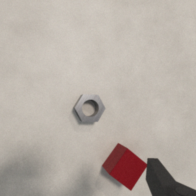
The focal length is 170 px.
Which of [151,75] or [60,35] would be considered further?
[151,75]

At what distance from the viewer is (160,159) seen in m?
0.246

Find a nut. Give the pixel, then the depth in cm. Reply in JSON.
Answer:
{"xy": [97, 109], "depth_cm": 21.2}

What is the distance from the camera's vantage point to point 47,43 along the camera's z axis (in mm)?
212

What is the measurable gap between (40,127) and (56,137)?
0.074 ft

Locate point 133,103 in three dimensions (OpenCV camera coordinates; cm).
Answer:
(4.8, 0.8, 23.8)

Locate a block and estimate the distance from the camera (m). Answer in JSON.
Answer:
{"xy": [124, 166], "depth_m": 0.199}

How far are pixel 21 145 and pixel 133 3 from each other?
0.770 feet

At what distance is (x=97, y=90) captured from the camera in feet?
0.740

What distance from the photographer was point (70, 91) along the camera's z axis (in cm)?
21.7

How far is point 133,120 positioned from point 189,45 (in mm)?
148

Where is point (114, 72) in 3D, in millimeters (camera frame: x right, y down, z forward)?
(22, -34, 233)

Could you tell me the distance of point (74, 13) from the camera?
0.222 metres

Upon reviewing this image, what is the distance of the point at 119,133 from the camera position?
0.231 metres

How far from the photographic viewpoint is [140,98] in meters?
0.241

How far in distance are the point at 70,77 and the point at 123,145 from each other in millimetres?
112

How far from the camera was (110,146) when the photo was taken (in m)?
0.227
